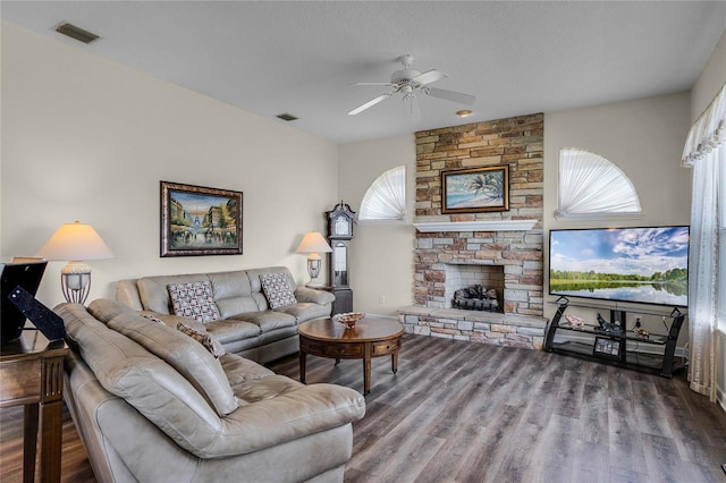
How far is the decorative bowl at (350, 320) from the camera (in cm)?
372.0
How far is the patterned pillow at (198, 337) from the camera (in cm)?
223.4
